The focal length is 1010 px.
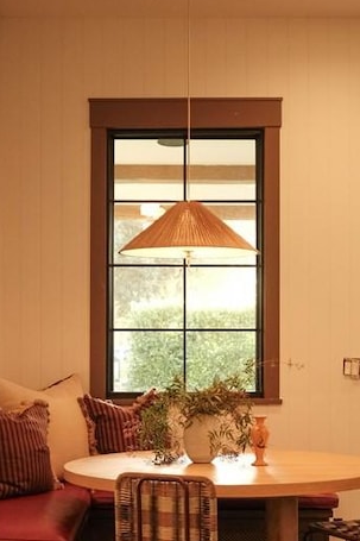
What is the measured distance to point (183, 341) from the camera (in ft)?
19.2

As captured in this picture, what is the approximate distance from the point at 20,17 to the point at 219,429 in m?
2.85

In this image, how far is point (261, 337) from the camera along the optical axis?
19.1ft

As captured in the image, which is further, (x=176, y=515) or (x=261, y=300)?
(x=261, y=300)

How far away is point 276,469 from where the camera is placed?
420cm

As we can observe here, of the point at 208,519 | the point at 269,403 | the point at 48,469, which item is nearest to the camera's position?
the point at 208,519

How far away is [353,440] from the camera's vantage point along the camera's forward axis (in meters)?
5.75

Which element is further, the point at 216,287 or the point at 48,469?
the point at 216,287

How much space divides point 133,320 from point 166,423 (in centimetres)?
162

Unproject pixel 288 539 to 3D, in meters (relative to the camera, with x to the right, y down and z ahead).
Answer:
(0.46, 1.13, 4.22)

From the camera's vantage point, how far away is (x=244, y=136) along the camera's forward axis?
5960 millimetres

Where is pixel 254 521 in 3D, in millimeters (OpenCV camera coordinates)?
(374, 1248, 4977)

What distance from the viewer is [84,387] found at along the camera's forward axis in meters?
5.72

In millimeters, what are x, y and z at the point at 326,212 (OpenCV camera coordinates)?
(837, -330, 5860)

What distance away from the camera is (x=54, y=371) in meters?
5.75

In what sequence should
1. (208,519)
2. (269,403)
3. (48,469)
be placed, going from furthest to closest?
(269,403) > (48,469) > (208,519)

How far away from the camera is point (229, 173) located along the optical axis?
235 inches

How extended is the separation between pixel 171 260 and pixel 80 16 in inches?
58.2

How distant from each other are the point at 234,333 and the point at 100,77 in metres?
1.65

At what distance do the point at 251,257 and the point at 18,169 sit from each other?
142 cm

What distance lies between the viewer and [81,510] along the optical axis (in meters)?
4.60

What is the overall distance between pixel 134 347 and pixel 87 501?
4.02 feet
